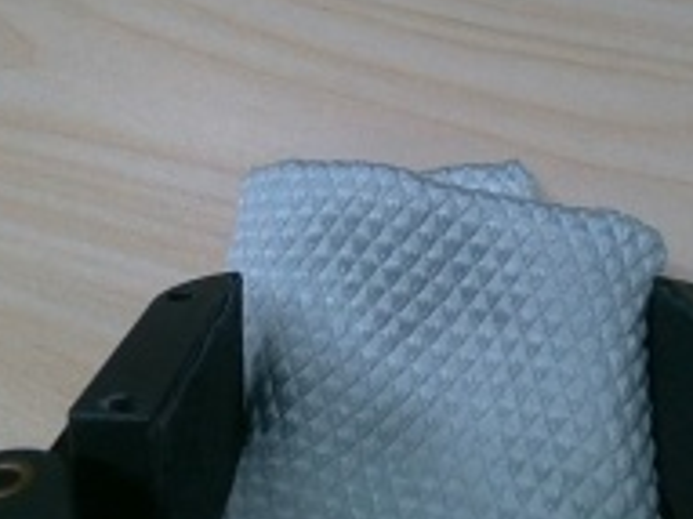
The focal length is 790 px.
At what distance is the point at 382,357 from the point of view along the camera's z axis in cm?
9.0

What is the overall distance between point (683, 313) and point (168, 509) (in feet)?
0.181

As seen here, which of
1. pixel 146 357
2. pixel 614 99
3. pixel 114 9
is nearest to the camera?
pixel 146 357

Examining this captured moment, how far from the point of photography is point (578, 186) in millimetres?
126

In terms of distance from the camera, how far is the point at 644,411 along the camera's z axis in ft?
0.282

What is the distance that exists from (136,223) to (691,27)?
10.3 centimetres

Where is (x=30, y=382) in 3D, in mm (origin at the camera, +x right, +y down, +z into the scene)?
(-50, 20, 125)

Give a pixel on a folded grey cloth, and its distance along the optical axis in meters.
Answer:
[440,440], 0.084 meters

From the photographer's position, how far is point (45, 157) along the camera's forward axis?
14.7 cm

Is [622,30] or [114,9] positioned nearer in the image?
[622,30]

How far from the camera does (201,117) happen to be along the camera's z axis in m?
0.146

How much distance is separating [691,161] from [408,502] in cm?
7.7

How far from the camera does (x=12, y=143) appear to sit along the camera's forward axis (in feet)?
0.494

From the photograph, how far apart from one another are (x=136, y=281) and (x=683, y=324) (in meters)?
0.086

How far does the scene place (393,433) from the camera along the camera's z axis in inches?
3.36

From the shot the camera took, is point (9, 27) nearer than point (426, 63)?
No

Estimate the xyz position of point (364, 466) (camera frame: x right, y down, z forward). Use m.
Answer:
(0.002, 0.022, 0.084)

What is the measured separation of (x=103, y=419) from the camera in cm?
6.4
